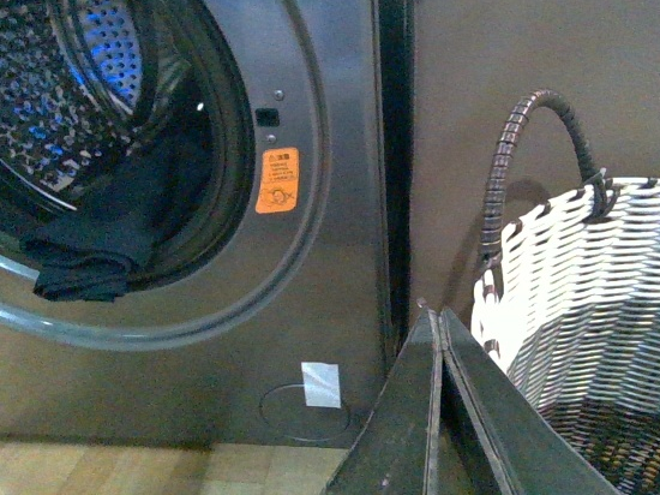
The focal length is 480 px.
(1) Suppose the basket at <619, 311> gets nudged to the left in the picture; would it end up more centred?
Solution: yes
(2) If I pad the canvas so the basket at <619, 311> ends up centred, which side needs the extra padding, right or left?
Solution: right
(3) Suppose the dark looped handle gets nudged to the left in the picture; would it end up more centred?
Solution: yes
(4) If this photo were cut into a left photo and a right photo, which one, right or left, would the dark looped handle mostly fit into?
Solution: right
